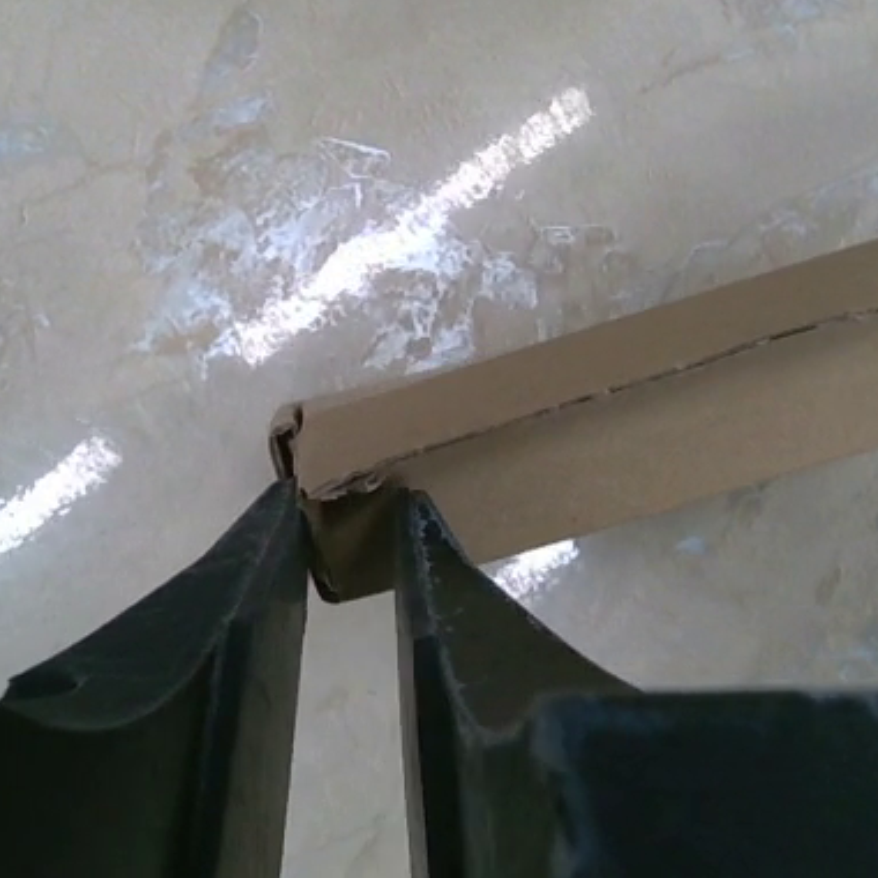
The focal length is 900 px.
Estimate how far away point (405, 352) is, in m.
0.289
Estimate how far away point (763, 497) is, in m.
0.297
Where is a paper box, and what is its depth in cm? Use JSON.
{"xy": [756, 370], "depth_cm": 15.6}
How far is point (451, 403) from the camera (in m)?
0.157
